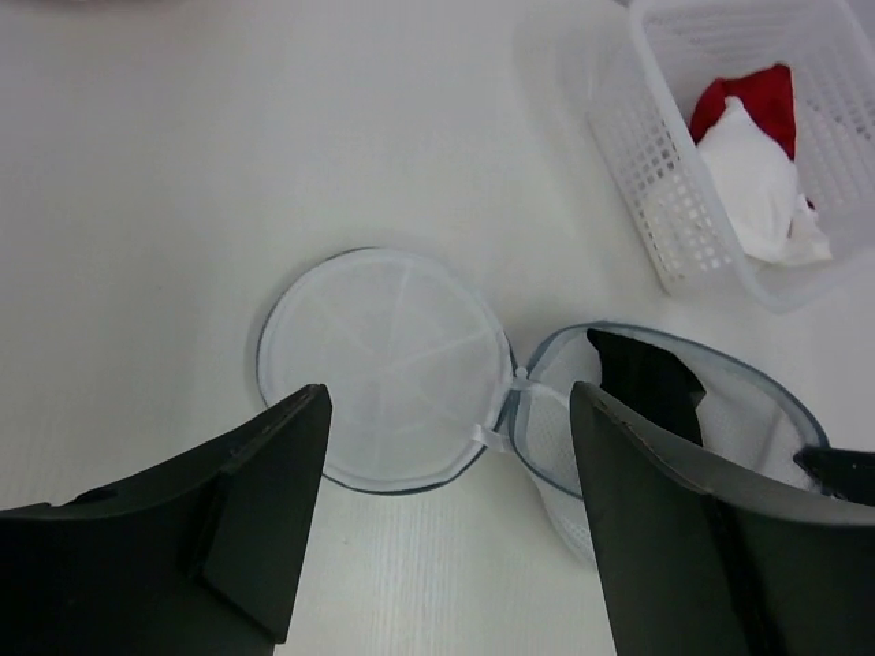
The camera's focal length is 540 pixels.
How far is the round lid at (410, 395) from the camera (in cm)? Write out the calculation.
Physical size ≈ 16.0 cm
Opposite edges: (309, 272), (468, 465)
Size in pixels = sqrt((468 - 309)^2 + (465 - 272)^2) = 250 px
Distance from the camera = focal length * physical size / size in pixels = 540 * 16.0 / 250 = 34.6 cm
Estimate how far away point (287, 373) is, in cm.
32.7
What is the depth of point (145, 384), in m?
0.294
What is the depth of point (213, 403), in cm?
30.6
